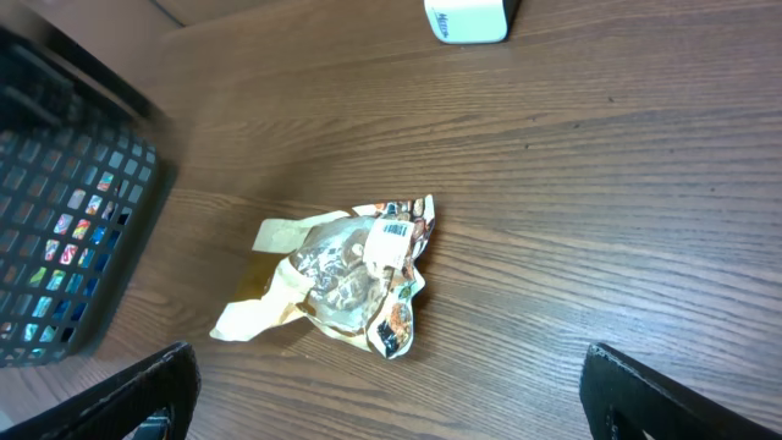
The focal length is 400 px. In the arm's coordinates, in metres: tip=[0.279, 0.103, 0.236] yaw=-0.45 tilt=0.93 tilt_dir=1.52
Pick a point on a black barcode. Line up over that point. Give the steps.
Black barcode: pixel (397, 230)
Going straight down, the gripper lands at: (538, 382)
Gap right in the picture ~ -0.106 m
Gap up in the picture ~ 0.131 m
Picture right, in the arm's axes = (cos(yaw), sin(yaw)) = (cos(-0.45), sin(-0.45)) = (0.900, -0.435)
Picture up, in the arm's axes = (-sin(yaw), cos(yaw)) = (0.435, 0.900)
Move = gap right * picture right + gap up * picture up = -0.106 * (0.900, -0.435) + 0.131 * (0.435, 0.900) = (-0.038, 0.164) m
Goal = tip + move = (0.279, 0.103) + (-0.038, 0.164) = (0.241, 0.267) m
Length of the move = sqrt((-0.038)**2 + 0.164**2) = 0.168 m
Lined up to begin with (within 0.02 m)? 0.168 >= 0.02, so no
